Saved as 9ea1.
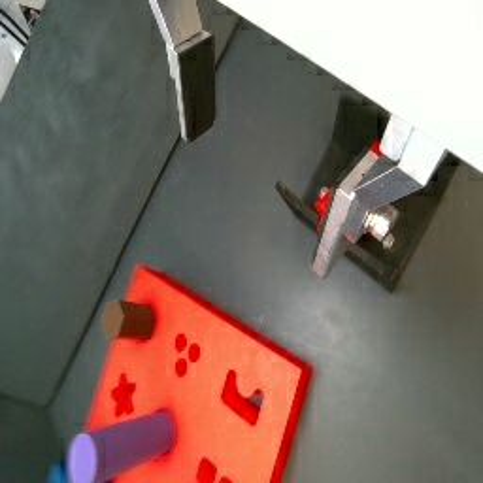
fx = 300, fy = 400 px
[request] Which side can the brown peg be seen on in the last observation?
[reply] left
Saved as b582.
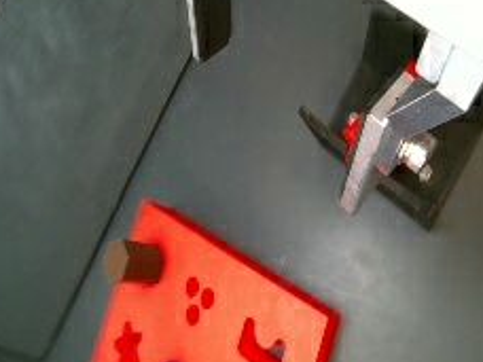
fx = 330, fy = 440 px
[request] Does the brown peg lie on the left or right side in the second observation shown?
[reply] left
